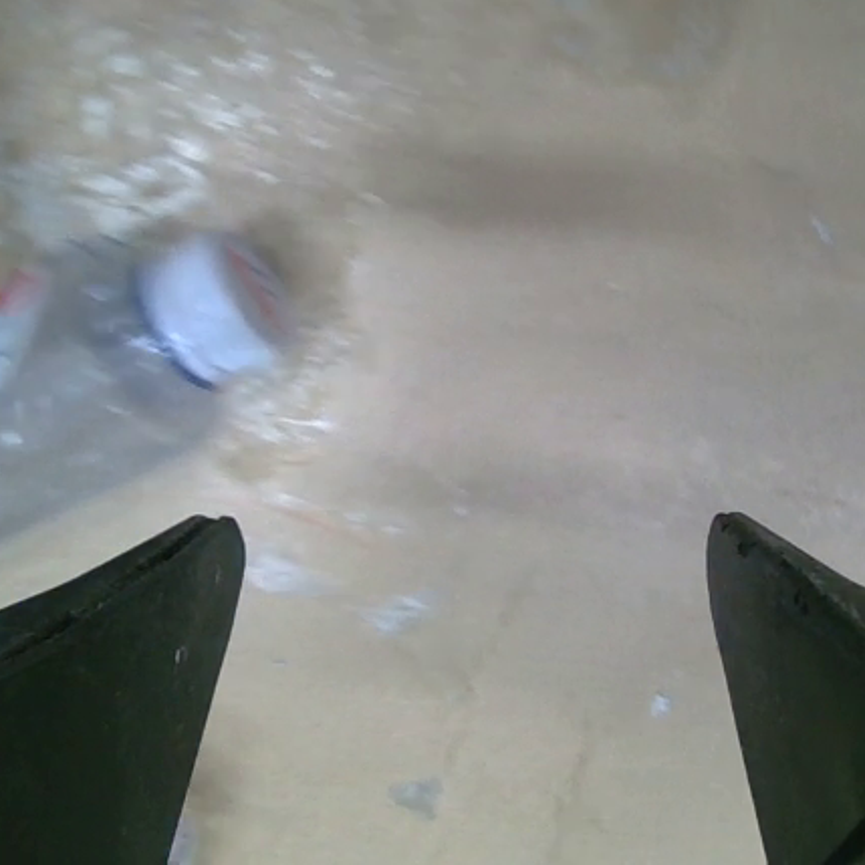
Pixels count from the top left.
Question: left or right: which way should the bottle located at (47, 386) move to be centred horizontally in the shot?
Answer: right

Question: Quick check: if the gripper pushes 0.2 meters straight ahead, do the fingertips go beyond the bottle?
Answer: Yes

